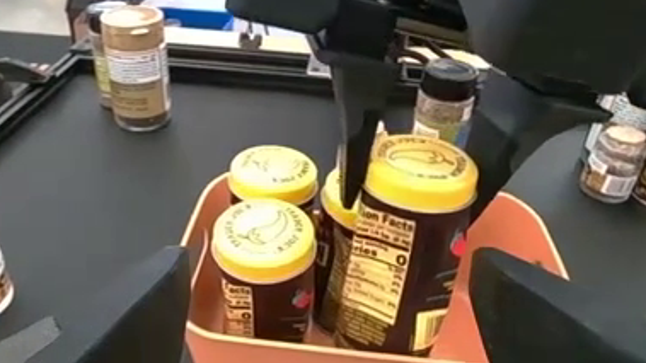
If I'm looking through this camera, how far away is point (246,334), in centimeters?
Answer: Approximately 27.2 centimeters
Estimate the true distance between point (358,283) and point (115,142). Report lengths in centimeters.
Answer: Approximately 36.1 centimeters
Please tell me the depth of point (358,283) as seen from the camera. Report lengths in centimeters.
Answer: Approximately 25.3 centimeters
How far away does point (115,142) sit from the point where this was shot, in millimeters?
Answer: Approximately 527 millimeters
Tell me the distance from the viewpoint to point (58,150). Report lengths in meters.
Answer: Approximately 0.508 meters
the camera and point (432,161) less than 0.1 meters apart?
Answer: No
